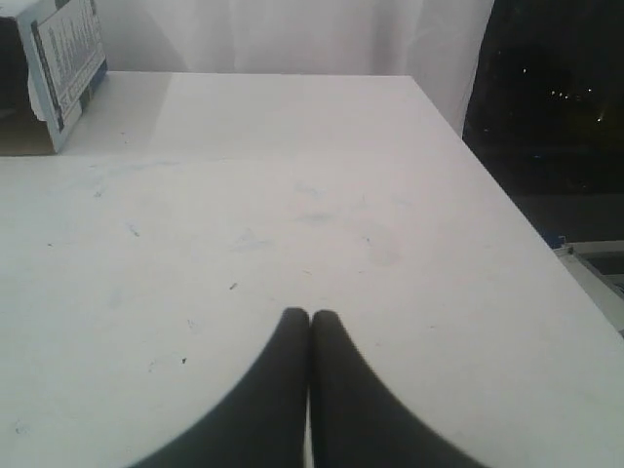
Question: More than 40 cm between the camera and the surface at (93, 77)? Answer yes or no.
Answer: yes

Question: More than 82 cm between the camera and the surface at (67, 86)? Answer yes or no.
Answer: no

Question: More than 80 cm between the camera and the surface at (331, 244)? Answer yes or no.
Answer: no

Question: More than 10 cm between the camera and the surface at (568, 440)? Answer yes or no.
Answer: yes

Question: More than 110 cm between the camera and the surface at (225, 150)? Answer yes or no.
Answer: no

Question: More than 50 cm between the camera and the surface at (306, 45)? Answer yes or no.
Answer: yes

